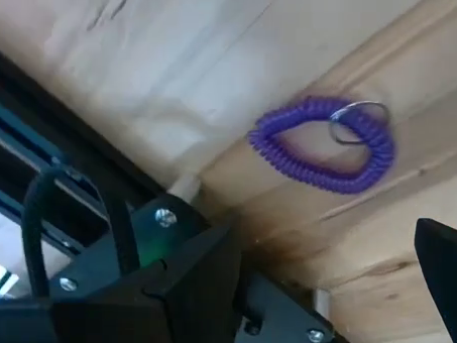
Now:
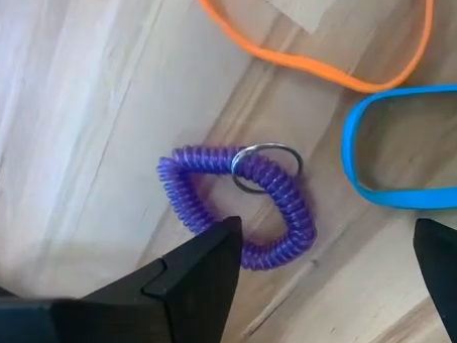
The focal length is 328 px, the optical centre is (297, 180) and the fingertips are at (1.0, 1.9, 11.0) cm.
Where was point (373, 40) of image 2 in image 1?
out of view
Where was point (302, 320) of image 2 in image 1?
[380, 216]
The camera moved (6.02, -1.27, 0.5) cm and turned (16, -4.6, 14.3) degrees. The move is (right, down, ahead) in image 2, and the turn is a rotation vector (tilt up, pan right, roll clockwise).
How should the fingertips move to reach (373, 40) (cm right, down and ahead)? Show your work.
In image 1: out of view, so can't triangulate
Depth by eye ≈ 9.4 cm
Right of the camera = (x - centre x) * depth / focal length = (373 - 297) * 9.4 / 328 = 2.2 cm
Down from the camera = (y - centre y) * depth / focal length = (40 - 180) * 9.4 / 328 = -4.0 cm
Offset = (right, down, depth) - fingertips = (2.2, -4.0, 9.4) - (1.0, 1.9, 11.0) = (1.2, -5.9, -1.6) cm
Between the fingers? no
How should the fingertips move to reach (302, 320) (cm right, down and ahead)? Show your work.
In image 1: (380, 216)
Lens distortion: small
With the camera's turn undone = (380, 216) rotated by (-16, 4.6, -14.3) degrees = (434, 288)
Disparity in x = 434 - 302 = 132 px
Pixels from centre = 434 - 297 = 137 px
Depth = (focal length * move right - pixels from centre * move ahead) / disparity = (328 * 6.02 - 137 * 0.5) / 132 = (1974.56 - 68.5) / 132 = 1906.06 / 132 = 14.4 cm
Right of the camera = (x - centre x) * depth / focal length = (302 - 297) * 14.4 / 328 = 0.2 cm
Down from the camera = (y - centre y) * depth / focal length = (320 - 180) * 14.4 / 328 = 6.1 cm
Offset = (right, down, depth) - fingertips = (0.2, 6.1, 14.4) - (1.0, 1.9, 11.0) = (-0.8, 4.2, 3.4) cm
Between the fingers? no
